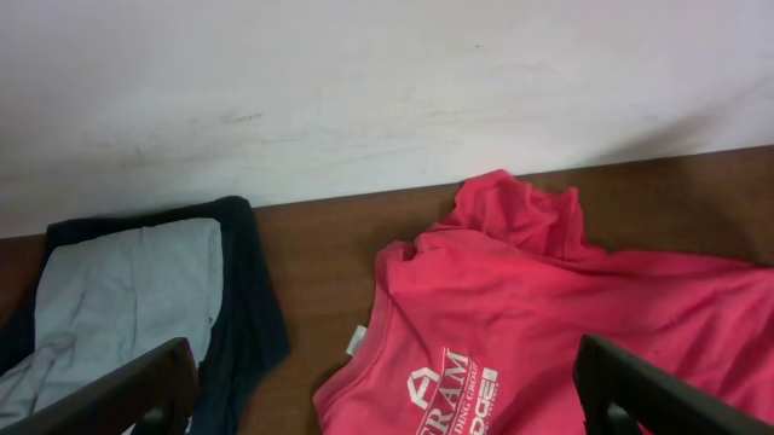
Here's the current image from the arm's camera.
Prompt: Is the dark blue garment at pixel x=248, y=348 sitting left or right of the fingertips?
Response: My answer: left.

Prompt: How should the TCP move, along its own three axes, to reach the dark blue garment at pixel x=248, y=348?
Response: It's 15 cm to the left, 24 cm down and 25 cm forward.

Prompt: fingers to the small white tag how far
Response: Looks like 37 cm.

